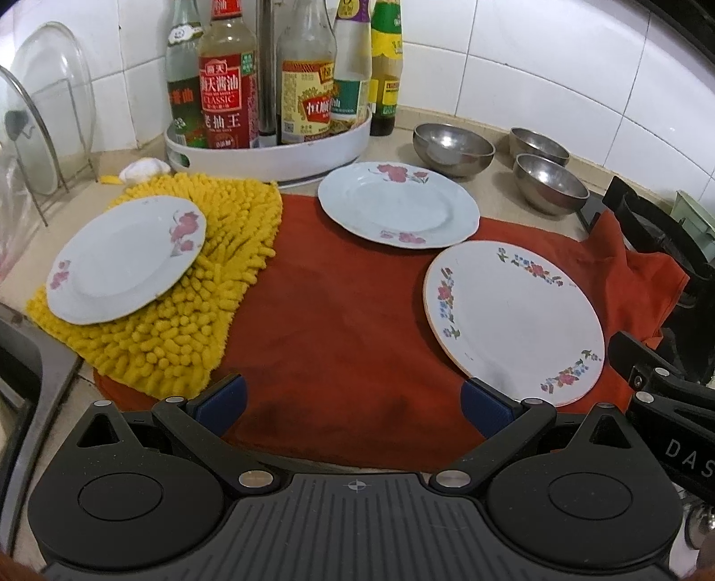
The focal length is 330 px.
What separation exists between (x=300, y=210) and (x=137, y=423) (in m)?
0.29

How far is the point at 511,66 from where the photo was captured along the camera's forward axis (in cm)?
42.2

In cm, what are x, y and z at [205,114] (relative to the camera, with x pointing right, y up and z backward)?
(-16.3, 20.4, -29.2)

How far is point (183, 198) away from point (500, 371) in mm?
338

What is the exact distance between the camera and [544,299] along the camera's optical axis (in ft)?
0.90

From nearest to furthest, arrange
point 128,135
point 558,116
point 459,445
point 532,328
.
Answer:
point 459,445
point 532,328
point 128,135
point 558,116

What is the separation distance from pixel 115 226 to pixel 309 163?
0.23 meters

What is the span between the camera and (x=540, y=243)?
13.00 inches

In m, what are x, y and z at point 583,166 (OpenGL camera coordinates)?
(0.443, 0.267, -0.503)

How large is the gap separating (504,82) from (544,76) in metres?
0.08

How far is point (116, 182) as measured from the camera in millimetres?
378

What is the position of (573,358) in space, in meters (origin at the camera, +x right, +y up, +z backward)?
(0.178, -0.045, -0.231)

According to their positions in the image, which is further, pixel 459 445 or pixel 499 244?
pixel 499 244

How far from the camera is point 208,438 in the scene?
0.07 metres

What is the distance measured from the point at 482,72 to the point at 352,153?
30.8 cm

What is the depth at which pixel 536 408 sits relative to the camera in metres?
0.09

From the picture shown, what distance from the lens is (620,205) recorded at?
36.4 cm

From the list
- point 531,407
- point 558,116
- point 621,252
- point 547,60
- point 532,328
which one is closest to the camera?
point 531,407

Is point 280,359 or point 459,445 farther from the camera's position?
point 280,359

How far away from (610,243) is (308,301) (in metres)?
0.35

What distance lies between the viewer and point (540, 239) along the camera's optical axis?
1.104 ft

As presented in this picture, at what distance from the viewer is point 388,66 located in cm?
41.1

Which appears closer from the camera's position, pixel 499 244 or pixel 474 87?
pixel 499 244
